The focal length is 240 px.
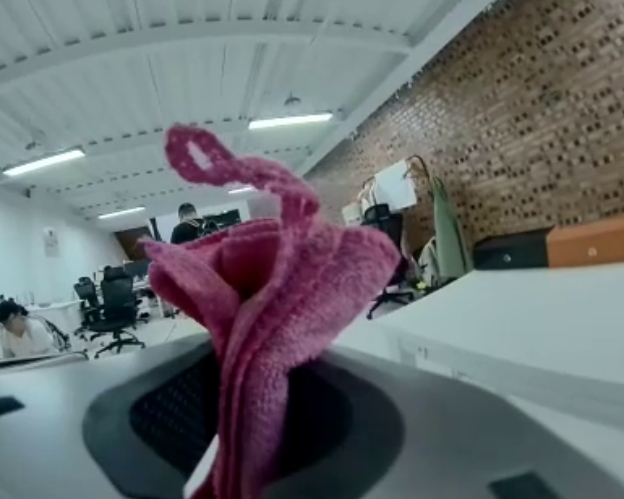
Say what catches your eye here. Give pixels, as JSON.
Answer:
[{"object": "cloth", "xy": [261, 282]}]

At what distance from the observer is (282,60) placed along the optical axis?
7.224 ft

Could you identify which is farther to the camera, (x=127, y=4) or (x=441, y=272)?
(x=441, y=272)

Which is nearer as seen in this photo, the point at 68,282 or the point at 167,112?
the point at 167,112

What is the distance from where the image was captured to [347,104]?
11.753 feet

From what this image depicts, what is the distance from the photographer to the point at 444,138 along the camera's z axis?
2.45m

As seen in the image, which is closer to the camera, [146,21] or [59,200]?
[146,21]

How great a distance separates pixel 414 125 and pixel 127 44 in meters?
3.08

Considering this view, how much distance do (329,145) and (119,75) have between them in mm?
3591

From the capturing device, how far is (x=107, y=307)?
2544 millimetres

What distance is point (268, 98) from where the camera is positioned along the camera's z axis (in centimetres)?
286.0

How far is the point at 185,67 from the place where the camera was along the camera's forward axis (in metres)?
1.78

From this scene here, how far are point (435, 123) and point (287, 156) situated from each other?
3547mm

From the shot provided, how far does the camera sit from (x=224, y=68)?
203.1 centimetres

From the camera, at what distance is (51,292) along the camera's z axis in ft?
8.96

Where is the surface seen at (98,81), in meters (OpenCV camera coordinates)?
(-1.975, -1.602, 1.403)

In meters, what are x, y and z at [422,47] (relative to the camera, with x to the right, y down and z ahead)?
(1.356, -2.112, 2.168)

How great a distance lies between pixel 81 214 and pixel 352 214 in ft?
19.85
